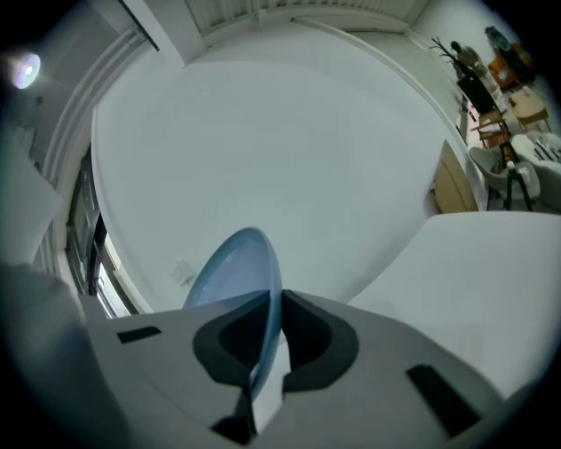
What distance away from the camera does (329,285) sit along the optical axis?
48.9 cm

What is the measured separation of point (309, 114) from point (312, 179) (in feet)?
1.01

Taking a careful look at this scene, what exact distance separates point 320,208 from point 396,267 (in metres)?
0.33

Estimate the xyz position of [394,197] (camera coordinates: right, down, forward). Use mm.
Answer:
(497, -119, 469)

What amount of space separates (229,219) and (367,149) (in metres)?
0.65

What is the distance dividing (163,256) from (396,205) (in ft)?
3.57

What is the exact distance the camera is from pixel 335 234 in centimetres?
48.3

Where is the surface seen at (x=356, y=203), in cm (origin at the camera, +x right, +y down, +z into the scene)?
(29.7, -8.2, 47.7)

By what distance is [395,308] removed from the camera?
235 mm

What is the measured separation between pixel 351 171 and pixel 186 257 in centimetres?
77.9

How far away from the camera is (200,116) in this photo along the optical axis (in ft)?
1.58

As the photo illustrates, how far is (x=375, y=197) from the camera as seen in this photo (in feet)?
1.55

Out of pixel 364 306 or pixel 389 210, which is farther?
pixel 389 210

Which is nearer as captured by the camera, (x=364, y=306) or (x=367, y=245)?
(x=364, y=306)

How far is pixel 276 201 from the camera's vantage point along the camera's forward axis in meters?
0.48

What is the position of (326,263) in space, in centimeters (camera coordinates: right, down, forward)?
(17.6, 14.9, 48.7)

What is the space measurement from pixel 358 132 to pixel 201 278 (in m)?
0.73

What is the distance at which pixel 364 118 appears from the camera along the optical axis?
46.4 centimetres

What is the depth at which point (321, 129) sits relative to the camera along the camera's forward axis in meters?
0.47

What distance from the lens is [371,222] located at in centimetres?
47.7
